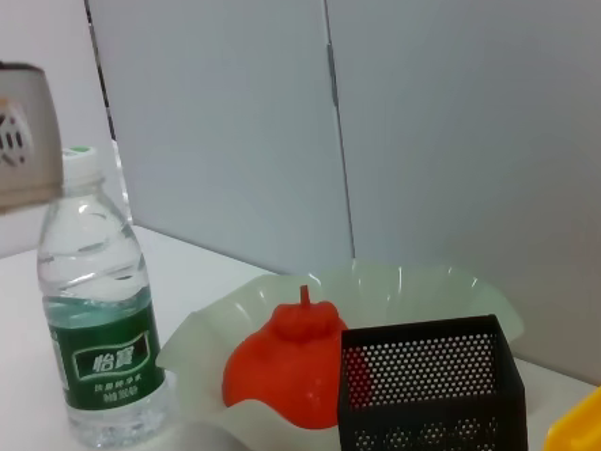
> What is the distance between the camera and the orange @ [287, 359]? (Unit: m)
From the viewpoint of this photo, the orange @ [287, 359] is 0.473 m away.
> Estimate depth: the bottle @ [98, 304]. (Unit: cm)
The distance between the lens and the bottle @ [98, 304] is 46.9 cm.
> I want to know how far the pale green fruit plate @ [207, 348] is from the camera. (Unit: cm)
The pale green fruit plate @ [207, 348] appears at a camera distance of 51.6 cm.
